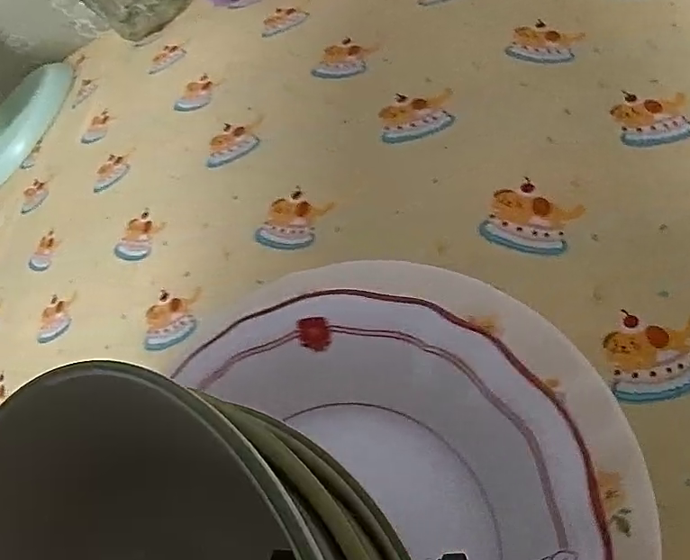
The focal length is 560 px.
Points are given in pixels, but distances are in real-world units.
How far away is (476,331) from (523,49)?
189 millimetres

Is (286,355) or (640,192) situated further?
(640,192)

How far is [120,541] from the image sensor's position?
5.00 inches

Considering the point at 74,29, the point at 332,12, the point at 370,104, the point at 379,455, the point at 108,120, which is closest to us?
the point at 379,455

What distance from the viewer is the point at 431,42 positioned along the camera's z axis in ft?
0.973

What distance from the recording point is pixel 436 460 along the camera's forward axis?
16.6 centimetres

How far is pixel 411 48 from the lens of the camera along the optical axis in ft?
0.987

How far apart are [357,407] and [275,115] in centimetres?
20.5

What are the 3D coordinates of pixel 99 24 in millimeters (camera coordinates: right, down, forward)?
(-271, -309, 544)

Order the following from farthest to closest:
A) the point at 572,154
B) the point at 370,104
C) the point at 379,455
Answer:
the point at 370,104 > the point at 572,154 > the point at 379,455

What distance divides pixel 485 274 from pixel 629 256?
5.8 centimetres

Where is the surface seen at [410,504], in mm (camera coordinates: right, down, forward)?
(21, 70, 164)

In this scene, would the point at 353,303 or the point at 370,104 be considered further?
the point at 370,104

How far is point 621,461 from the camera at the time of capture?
0.129 m

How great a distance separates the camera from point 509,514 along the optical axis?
14.1cm

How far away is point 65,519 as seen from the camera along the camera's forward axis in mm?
123

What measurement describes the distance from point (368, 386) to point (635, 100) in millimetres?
185

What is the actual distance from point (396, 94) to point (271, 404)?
18.1 centimetres

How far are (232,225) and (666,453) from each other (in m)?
0.232

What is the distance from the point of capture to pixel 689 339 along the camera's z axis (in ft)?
0.569

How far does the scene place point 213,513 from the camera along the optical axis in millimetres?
122

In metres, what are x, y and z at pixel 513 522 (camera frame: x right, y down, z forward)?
(0.048, 0.066, 0.139)
